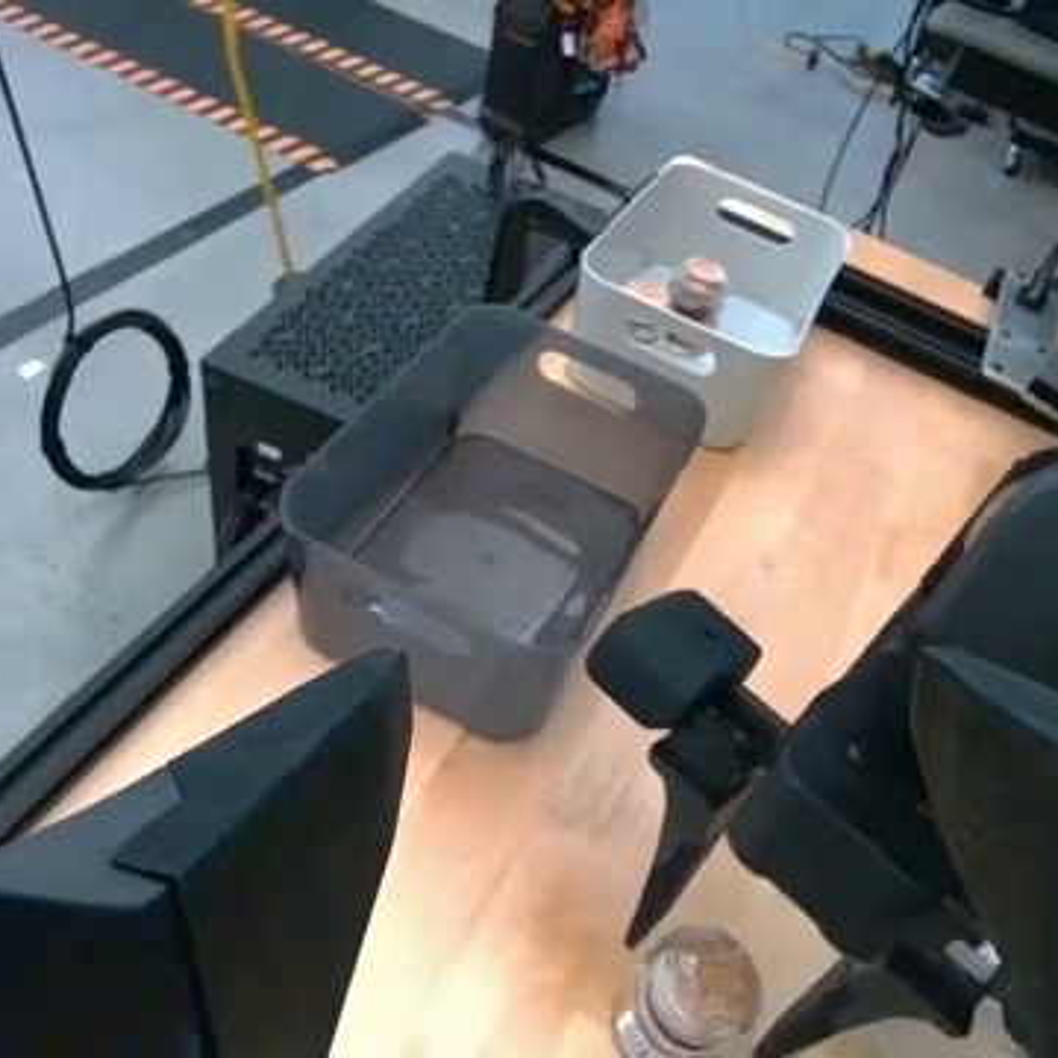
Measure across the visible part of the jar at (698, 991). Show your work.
Real span ≈ 4.3 cm
Endpoints: (633, 991), (759, 991)
Span in the image = 759 − 633 = 126 px
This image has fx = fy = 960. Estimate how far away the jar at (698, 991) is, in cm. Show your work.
Distance = focal length × real span ÷ span in the image = 960 × 4.3 ÷ 126 = 32.8 cm
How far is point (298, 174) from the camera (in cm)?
230.1
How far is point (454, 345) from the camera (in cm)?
48.8
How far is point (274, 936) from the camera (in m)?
0.07
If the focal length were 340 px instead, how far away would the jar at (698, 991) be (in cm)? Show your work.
Distance = focal length × real span ÷ span in the image = 340 × 4.3 ÷ 126 = 11.6 cm
